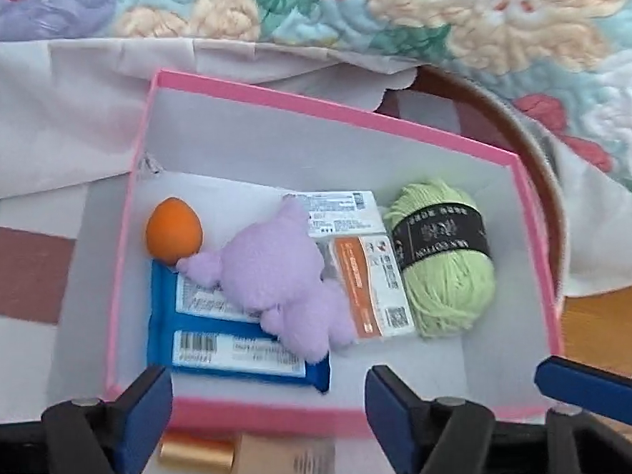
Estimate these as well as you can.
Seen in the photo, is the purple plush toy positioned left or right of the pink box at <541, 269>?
Left

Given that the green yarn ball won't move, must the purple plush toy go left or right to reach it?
Right

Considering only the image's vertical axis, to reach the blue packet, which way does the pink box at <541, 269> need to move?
Down

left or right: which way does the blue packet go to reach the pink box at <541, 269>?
Right

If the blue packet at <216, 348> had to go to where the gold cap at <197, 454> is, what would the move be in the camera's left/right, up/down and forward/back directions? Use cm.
Left by 0.9 centimetres; down by 5.9 centimetres; back by 3.8 centimetres

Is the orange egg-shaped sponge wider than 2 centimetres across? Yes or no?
Yes

